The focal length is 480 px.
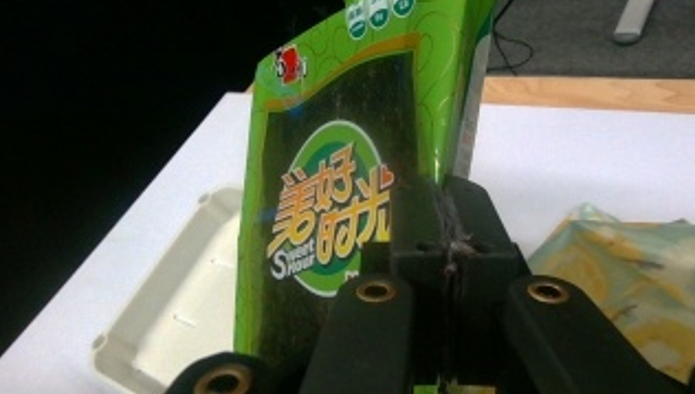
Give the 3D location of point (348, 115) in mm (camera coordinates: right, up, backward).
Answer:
(1, 26, -153)

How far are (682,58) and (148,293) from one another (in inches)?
52.96

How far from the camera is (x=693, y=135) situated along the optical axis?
350 mm

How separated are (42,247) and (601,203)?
1.030 metres

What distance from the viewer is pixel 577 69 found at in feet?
4.284

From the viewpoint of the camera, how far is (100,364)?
1.401 feet

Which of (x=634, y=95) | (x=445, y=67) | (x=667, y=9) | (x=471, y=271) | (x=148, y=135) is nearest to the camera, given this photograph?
(x=471, y=271)

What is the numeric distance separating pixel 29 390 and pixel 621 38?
147.7 cm

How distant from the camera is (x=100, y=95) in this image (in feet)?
3.553

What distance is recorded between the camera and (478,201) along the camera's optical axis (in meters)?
0.095

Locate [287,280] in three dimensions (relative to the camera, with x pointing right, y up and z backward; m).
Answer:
(-0.021, -0.029, -0.168)

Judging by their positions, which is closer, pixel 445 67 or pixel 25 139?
pixel 445 67

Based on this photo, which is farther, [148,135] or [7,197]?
[148,135]

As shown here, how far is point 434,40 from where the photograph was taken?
0.116 meters

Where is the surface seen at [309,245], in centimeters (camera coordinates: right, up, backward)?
(-1.2, -1.6, -16.1)

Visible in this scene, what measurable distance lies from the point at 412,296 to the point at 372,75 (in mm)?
86

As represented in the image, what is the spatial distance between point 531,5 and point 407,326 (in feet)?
5.756

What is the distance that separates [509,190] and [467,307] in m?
0.342

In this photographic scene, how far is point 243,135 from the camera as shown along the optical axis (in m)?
0.624

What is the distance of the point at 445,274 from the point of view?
7.8cm

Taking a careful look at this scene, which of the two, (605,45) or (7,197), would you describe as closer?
(7,197)

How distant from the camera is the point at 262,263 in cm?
18.0

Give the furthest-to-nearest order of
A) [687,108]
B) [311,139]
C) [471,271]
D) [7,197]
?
[7,197] > [687,108] > [311,139] > [471,271]
